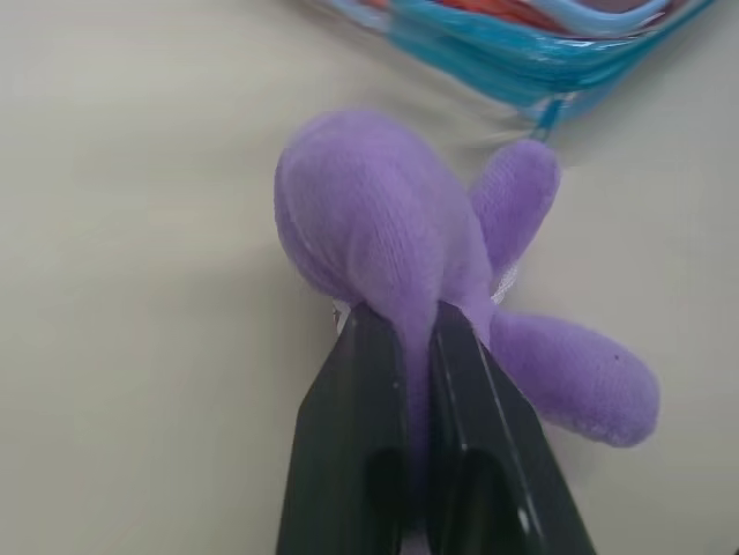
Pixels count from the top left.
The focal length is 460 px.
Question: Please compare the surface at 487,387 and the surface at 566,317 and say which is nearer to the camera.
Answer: The surface at 487,387

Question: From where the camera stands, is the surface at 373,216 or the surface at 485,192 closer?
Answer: The surface at 373,216

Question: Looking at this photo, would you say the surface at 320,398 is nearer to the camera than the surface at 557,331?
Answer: Yes

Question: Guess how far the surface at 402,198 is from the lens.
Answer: 79mm

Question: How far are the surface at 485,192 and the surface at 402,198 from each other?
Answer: 49mm

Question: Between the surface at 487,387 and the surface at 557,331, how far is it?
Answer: 47mm

